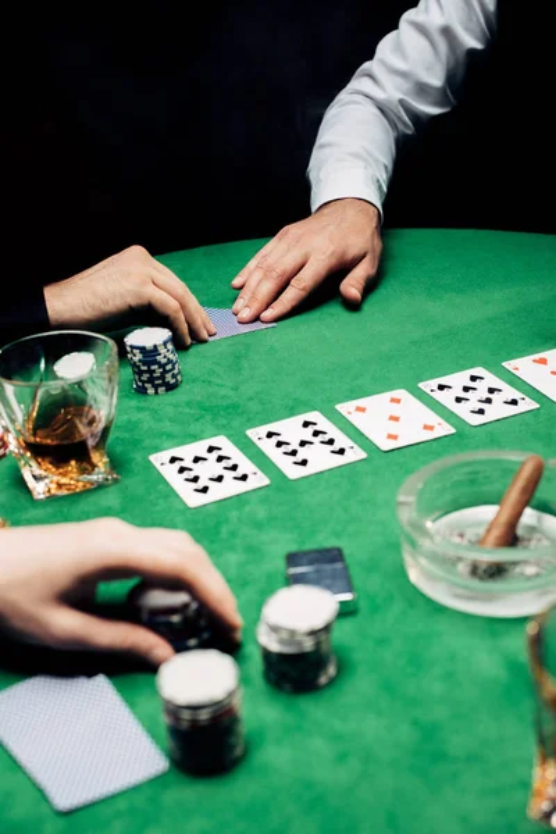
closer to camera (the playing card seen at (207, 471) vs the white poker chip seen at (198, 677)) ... The white poker chip
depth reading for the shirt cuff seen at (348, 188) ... 138 cm
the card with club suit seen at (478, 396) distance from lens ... 103 cm
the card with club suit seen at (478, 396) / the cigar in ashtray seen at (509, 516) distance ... 22 cm
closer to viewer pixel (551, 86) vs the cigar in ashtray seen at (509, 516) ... The cigar in ashtray seen at (509, 516)
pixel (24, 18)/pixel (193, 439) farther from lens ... Pixel (24, 18)
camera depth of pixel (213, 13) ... 182 cm
